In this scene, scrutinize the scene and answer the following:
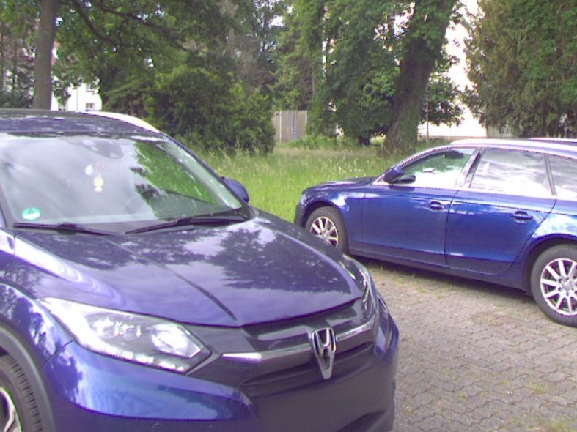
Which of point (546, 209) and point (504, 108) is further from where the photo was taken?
point (504, 108)

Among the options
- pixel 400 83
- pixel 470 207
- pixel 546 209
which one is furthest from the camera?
pixel 400 83

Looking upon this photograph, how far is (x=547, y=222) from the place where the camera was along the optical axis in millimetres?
6115

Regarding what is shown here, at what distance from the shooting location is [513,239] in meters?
6.36

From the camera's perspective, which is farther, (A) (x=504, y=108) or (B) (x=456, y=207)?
(A) (x=504, y=108)

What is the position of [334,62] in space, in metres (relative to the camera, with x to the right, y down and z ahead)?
(1.64, -5.27, 25.51)

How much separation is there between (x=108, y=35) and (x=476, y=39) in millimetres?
25749

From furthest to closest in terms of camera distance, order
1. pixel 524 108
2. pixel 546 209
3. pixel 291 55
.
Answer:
pixel 291 55 > pixel 524 108 > pixel 546 209

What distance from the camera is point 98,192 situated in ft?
15.5

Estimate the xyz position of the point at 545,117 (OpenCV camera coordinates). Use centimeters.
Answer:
(1405, -523, 3987)

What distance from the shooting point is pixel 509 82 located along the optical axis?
43.4 metres

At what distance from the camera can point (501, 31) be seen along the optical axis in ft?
140

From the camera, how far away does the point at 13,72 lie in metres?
42.3

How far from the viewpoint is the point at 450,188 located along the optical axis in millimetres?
6853

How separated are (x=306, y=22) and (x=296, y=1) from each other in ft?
4.33

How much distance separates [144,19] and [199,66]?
4.08 meters

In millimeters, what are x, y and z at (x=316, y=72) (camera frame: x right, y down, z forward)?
(1009, -5059, 26111)

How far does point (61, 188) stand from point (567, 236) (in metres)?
4.17

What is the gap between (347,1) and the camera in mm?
25570

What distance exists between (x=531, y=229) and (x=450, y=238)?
2.66 feet

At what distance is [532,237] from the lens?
6.19 meters

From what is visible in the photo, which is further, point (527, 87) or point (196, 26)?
point (527, 87)

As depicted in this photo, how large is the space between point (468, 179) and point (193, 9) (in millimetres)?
20244
